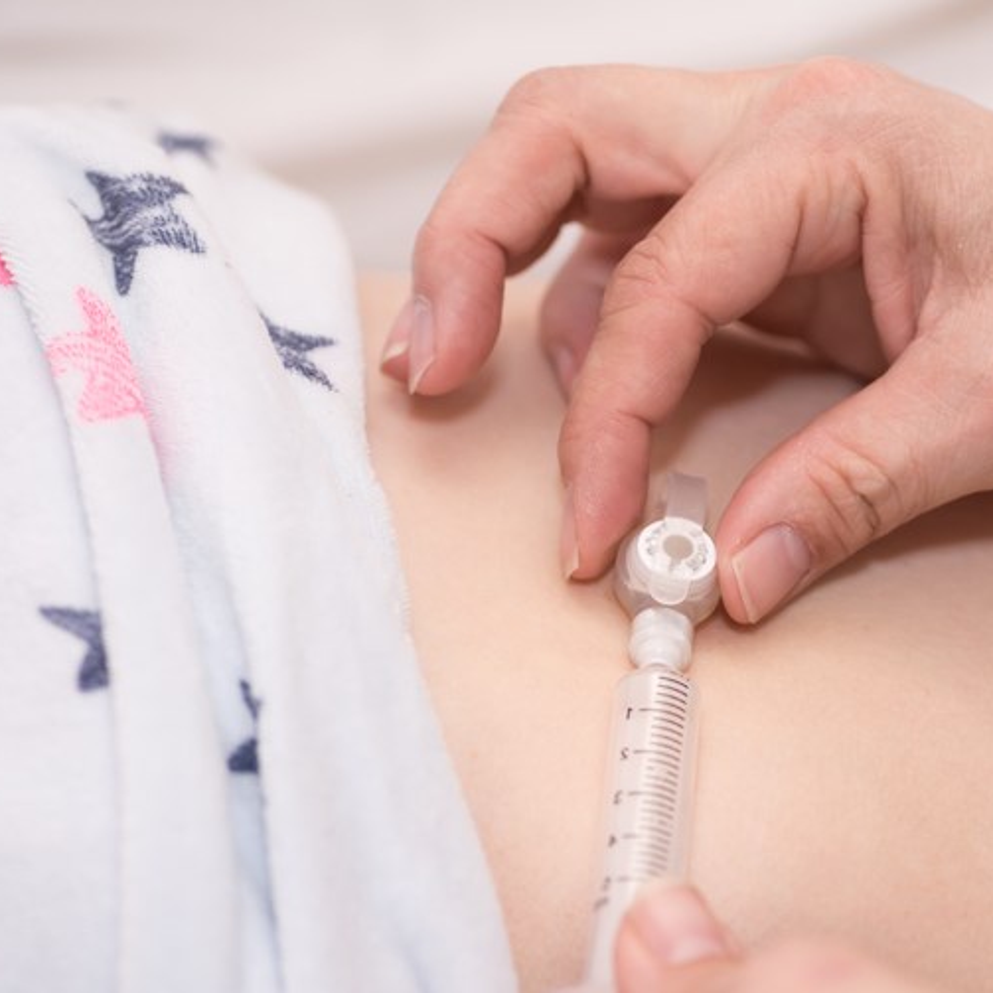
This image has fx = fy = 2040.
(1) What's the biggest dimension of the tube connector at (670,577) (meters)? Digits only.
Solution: 0.033
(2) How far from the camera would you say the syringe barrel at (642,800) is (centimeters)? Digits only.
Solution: 32.5
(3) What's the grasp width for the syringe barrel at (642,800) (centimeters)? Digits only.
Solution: 1.4
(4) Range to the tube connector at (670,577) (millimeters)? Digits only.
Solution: 349
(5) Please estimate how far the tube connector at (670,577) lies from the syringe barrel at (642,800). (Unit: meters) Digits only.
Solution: 0.042
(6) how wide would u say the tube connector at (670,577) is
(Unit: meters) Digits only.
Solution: 0.017
